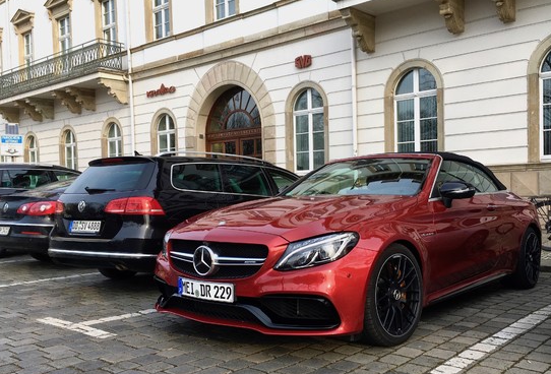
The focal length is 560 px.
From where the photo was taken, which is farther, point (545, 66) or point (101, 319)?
point (545, 66)

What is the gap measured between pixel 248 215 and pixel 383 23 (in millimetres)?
10111

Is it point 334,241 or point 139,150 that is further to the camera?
point 139,150

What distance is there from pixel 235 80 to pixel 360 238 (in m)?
13.6

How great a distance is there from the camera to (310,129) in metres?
14.8

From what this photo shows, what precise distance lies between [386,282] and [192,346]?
4.88ft

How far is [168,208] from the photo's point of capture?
5.87 metres

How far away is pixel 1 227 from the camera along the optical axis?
8197mm

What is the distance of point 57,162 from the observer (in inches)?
964

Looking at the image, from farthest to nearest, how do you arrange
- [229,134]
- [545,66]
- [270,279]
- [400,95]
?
1. [229,134]
2. [400,95]
3. [545,66]
4. [270,279]

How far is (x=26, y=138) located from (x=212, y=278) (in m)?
25.5

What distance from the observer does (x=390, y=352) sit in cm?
378

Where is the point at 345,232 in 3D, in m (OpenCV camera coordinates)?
(0.46, 0.30, 3.67)

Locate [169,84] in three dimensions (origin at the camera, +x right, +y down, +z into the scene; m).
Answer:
(-3.57, -3.44, 18.85)

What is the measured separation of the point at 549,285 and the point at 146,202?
178 inches

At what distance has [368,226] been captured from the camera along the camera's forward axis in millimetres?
3780

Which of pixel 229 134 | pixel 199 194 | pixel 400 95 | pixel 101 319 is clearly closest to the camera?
pixel 101 319

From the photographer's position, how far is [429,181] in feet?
15.2

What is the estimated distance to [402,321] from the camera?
396 cm

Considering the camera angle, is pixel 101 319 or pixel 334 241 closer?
pixel 334 241

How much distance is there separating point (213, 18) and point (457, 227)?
46.4 feet

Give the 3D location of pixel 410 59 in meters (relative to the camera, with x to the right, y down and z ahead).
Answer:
(3.08, -2.91, 12.62)

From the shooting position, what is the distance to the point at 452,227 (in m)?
4.56
